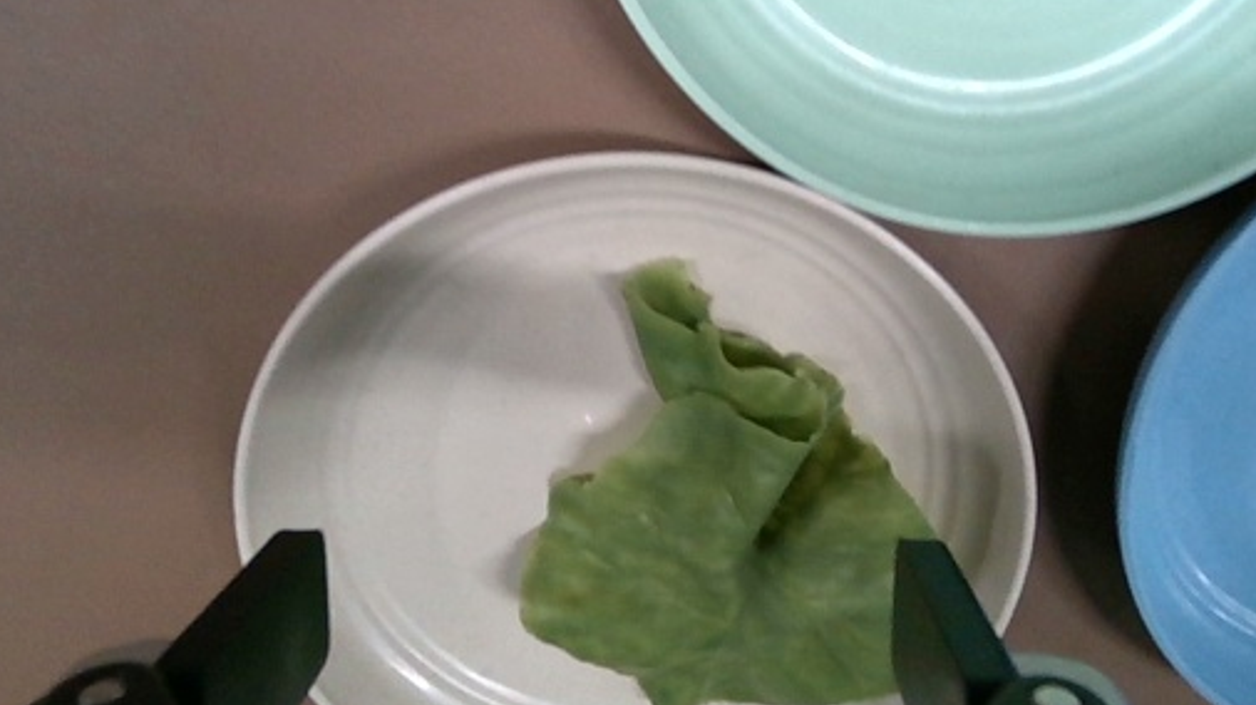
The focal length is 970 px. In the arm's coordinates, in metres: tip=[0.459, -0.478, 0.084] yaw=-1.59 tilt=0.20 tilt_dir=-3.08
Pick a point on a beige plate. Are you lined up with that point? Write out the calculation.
Beige plate: pixel (405, 435)
Spot straight below the gripper: (627, 372)
Gap right in the picture ≈ -0.058 m
Gap up in the picture ≈ -0.017 m
Picture right, in the arm's axes = (cos(yaw), sin(yaw)) = (cos(-1.59), sin(-1.59)) = (-0.019, -1.000)
Picture up, in the arm's axes = (-sin(yaw), cos(yaw)) = (1.000, -0.019)
Move = gap right × picture right + gap up × picture up = -0.058 × (-0.019, -1.000) + (-0.017) × (1.000, -0.019) = (-0.016, 0.058) m
Goal = tip + move = (0.459, -0.478) + (-0.016, 0.058) = (0.443, -0.420) m
Length of the move = √((-0.016)² + 0.058²) = 0.060 m
Lined up (within 0.02 m)? 0.060 ≥ 0.02, so no
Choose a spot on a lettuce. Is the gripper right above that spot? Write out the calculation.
Lettuce: pixel (731, 547)
Spot straight below the gripper: (627, 372)
Gap right in the picture ≈ 0.025 m
Gap up in the picture ≈ -0.040 m
Picture right, in the arm's axes = (cos(yaw), sin(yaw)) = (cos(-1.59), sin(-1.59)) = (-0.019, -1.000)
Picture up, in the arm's axes = (-sin(yaw), cos(yaw)) = (1.000, -0.019)
Move = gap right × picture right + gap up × picture up = 0.025 × (-0.019, -1.000) + (-0.040) × (1.000, -0.019) = (-0.040, -0.024) m
Goal = tip + move = (0.459, -0.478) + (-0.040, -0.024) = (0.419, -0.502) m
Length of the move = √((-0.040)² + (-0.024)²) = 0.047 m
Lined up (within 0.02 m)? 0.047 ≥ 0.02, so no
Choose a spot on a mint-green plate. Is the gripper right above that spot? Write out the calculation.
Mint-green plate: pixel (867, 90)
Spot straight below the gripper: (627, 372)
Gap right in the picture ≈ 0.056 m
Gap up in the picture ≈ 0.072 m
Picture right, in the arm's axes = (cos(yaw), sin(yaw)) = (cos(-1.59), sin(-1.59)) = (-0.019, -1.000)
Picture up, in the arm's axes = (-sin(yaw), cos(yaw)) = (1.000, -0.019)
Move = gap right × picture right + gap up × picture up = 0.056 × (-0.019, -1.000) + 0.072 × (1.000, -0.019) = (0.071, -0.057) m
Goal = tip + move = (0.459, -0.478) + (0.071, -0.057) = (0.530, -0.535) m
Length of the move = √(0.071² + (-0.057)²) = 0.091 m
Lined up (within 0.02 m)? 0.091 ≥ 0.02, so no
